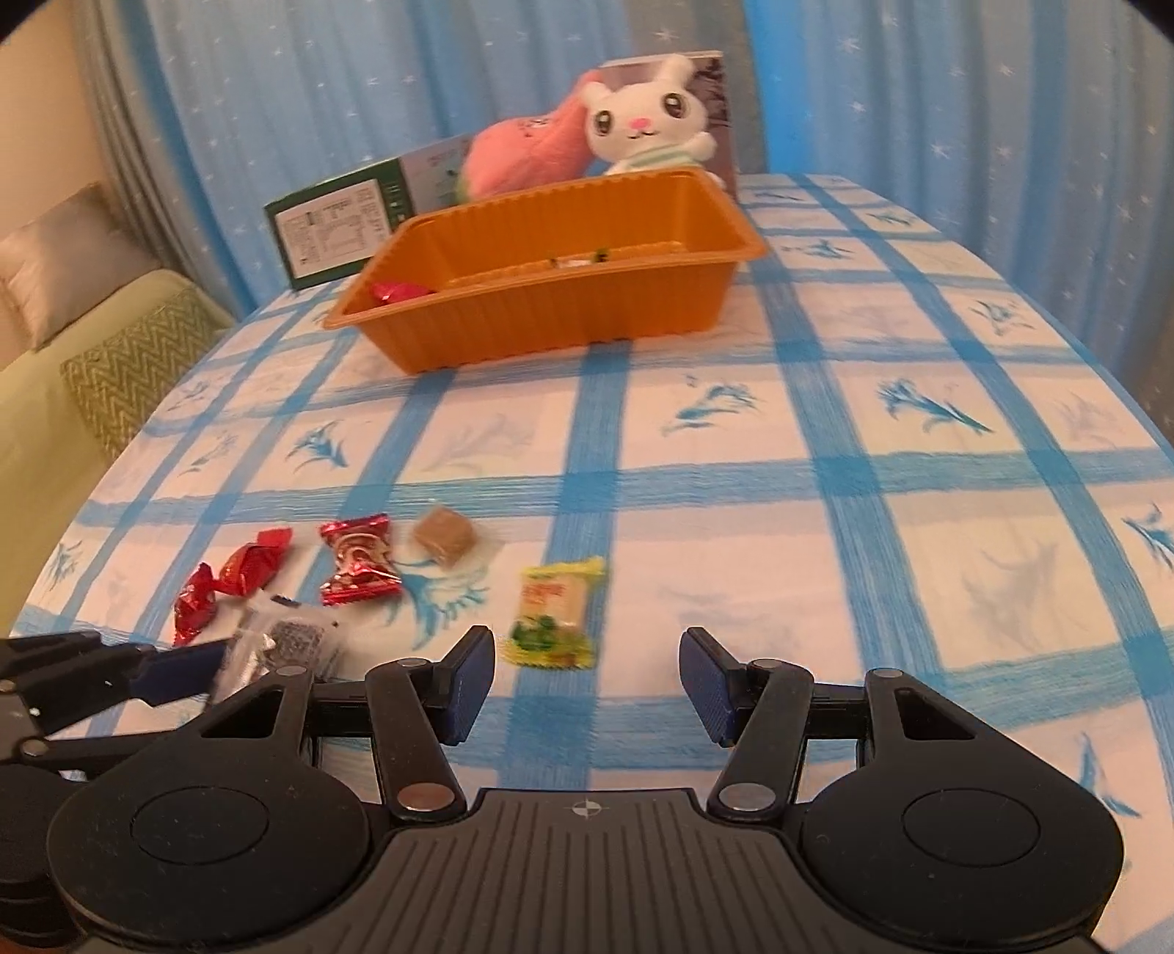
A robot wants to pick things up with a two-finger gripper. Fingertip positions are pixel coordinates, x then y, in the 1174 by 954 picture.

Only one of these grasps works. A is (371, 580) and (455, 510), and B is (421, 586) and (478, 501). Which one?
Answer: B

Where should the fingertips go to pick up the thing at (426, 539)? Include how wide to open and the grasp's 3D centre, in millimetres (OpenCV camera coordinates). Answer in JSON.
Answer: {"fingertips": [[404, 537], [495, 546]], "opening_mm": 46, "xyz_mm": [-59, 14, 231]}

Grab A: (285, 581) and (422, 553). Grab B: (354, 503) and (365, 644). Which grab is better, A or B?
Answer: B

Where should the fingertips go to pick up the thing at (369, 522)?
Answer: [[363, 633], [369, 503]]

